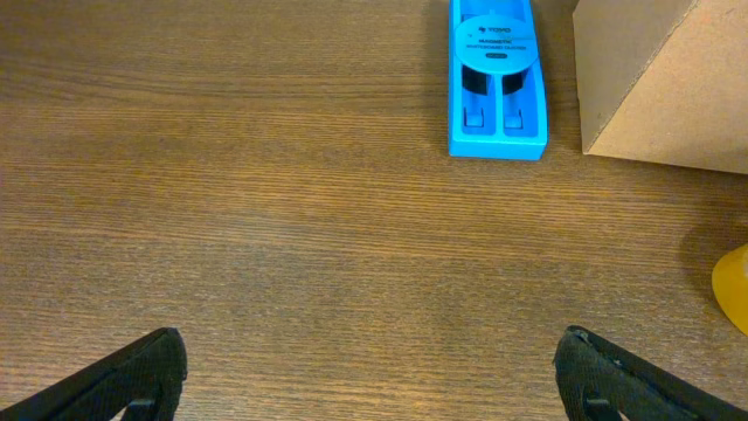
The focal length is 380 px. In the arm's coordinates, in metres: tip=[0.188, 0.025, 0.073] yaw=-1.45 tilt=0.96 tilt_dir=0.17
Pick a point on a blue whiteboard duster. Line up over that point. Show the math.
Blue whiteboard duster: at (497, 88)
Going straight down, the gripper lands at: (383, 378)
Gap right in the picture ≈ 0.068 m
Gap up in the picture ≈ 0.155 m
Picture right, in the arm's axes = (cos(yaw), sin(yaw)) = (cos(-1.45), sin(-1.45)) = (0.121, -0.993)
Picture up, in the arm's axes = (-sin(yaw), cos(yaw)) = (0.993, 0.121)
Move = gap right · picture right + gap up · picture up = 0.068 · (0.121, -0.993) + 0.155 · (0.993, 0.121) = (0.162, -0.049) m
Goal = tip + move = (0.188, 0.025) + (0.162, -0.049) = (0.350, -0.024) m
Distance to move = √(0.162² + (-0.049)²) = 0.169 m
Lined up before moving (within 0.02 m)? 0.169 ≥ 0.02, so no
